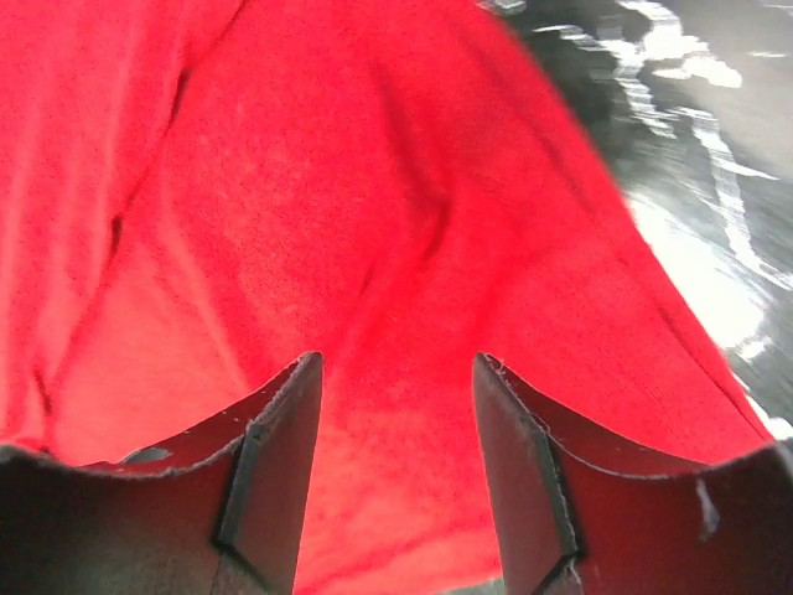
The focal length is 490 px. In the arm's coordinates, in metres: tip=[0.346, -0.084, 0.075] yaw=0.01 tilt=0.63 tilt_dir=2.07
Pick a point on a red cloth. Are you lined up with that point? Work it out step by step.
Red cloth: at (359, 182)
Where the gripper would land if it went straight down: (443, 305)
Offset right in the picture ≈ -0.035 m
Offset up in the picture ≈ 0.049 m
Picture right, in the arm's axes = (cos(yaw), sin(yaw)) = (cos(0.01), sin(0.01)) = (1.000, 0.010)
Picture up, in the arm's axes = (-sin(yaw), cos(yaw)) = (-0.010, 1.000)
Move = offset right × picture right + offset up × picture up = -0.035 × (1.000, 0.010) + 0.049 × (-0.010, 1.000) = (-0.035, 0.049) m
Target = tip + move = (0.346, -0.084) + (-0.035, 0.049) = (0.311, -0.035) m
Distance to move = √((-0.035)² + 0.049²) = 0.060 m
Lined up (within 0.02 m)? 0.060 ≥ 0.02, so no
